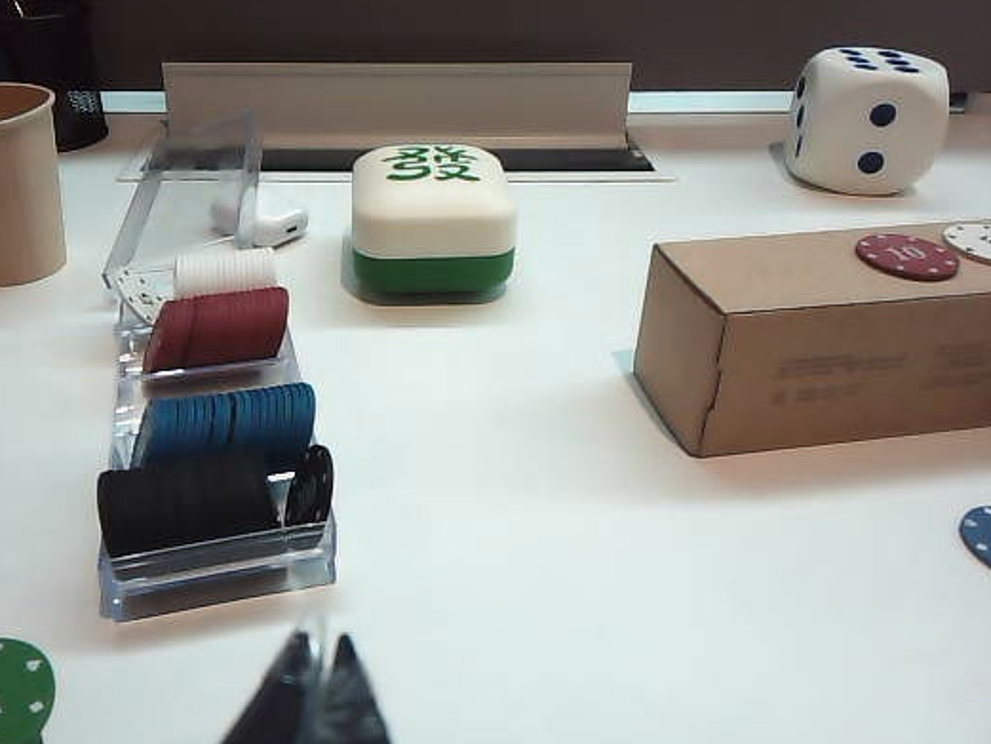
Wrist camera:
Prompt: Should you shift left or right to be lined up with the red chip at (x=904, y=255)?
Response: Right

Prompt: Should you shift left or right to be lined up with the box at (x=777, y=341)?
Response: Right

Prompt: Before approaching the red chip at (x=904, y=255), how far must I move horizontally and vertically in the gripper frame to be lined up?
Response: Right 21.2 cm; down 6.8 cm

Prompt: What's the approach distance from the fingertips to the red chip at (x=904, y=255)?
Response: About 26.1 cm

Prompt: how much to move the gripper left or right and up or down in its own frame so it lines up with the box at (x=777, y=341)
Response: Right 14.9 cm; down 8.6 cm

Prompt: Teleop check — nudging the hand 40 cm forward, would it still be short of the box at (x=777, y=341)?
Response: No

